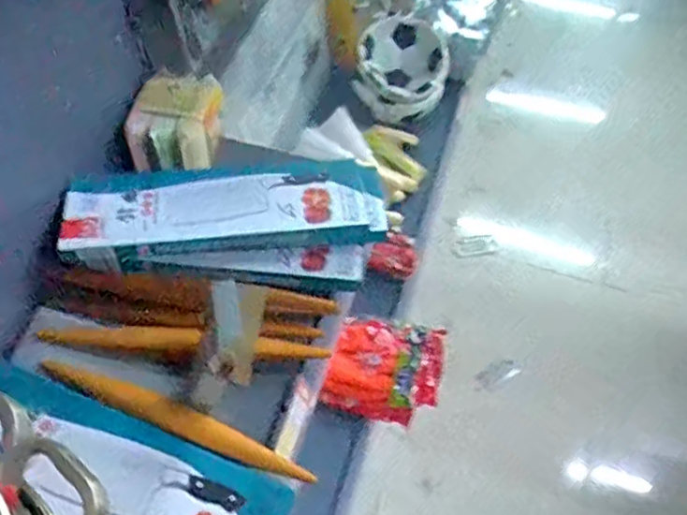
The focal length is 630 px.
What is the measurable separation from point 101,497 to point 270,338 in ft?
0.798

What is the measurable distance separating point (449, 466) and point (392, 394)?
0.272 m

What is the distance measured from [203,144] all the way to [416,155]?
0.742m

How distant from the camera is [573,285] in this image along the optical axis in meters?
1.519

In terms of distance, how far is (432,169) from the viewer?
54.75 inches

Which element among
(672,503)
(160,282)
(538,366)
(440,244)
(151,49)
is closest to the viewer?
(160,282)

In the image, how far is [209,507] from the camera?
1.739 ft

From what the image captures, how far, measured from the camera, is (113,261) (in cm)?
66.2

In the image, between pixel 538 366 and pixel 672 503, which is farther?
pixel 538 366

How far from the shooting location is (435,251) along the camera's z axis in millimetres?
1493

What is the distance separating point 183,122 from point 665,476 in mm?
1112

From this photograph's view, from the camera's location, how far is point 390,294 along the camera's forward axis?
1.252m

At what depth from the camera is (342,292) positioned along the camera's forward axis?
707 mm

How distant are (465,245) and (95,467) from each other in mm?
1066

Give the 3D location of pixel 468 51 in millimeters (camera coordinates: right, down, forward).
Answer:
(289, -474, 1453)

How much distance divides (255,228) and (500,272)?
2.969 feet

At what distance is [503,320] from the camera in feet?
5.218

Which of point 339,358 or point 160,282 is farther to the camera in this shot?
point 339,358

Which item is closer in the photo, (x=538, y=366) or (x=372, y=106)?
(x=372, y=106)

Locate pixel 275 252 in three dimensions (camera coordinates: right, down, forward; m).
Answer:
(-0.075, -0.006, 0.698)

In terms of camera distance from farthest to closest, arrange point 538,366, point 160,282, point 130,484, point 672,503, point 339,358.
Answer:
point 538,366 → point 672,503 → point 339,358 → point 160,282 → point 130,484

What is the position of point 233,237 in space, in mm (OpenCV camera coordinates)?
(-119, -22, 678)

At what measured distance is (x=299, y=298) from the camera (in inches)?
26.42
